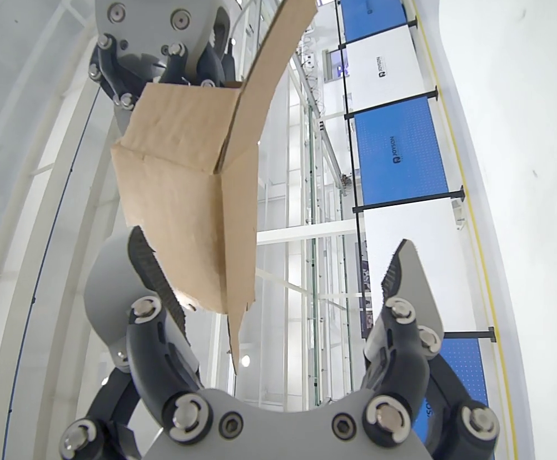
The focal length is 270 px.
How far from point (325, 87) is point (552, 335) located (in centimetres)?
922.0

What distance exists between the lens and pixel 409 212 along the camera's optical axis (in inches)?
107.93

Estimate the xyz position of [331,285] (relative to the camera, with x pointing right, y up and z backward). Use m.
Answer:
(1.757, -1.837, -8.703)

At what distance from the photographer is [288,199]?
25.933ft

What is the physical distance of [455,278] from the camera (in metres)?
2.353

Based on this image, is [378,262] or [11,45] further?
[11,45]

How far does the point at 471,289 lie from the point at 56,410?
6.536 meters

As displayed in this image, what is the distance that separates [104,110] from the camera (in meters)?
5.809

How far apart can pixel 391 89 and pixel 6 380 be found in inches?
266.06

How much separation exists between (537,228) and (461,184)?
2.819 metres

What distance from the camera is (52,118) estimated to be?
518.8 cm

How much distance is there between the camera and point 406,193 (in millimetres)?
2824

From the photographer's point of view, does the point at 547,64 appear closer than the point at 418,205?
Yes

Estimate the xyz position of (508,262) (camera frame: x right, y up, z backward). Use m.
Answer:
(0.328, -0.046, -0.355)

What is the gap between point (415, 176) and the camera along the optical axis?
2843 mm

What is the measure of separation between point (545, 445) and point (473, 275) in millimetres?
2503

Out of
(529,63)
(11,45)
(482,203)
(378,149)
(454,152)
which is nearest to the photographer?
(529,63)

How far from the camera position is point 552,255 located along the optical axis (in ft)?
0.816

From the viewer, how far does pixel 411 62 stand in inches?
131.87

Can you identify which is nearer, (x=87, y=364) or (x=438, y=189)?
(x=438, y=189)

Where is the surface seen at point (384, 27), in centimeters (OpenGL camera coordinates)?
(148.6, 285.5, -366.8)

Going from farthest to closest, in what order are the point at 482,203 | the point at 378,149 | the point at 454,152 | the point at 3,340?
the point at 3,340
the point at 378,149
the point at 454,152
the point at 482,203

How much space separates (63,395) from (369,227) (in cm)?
581.6
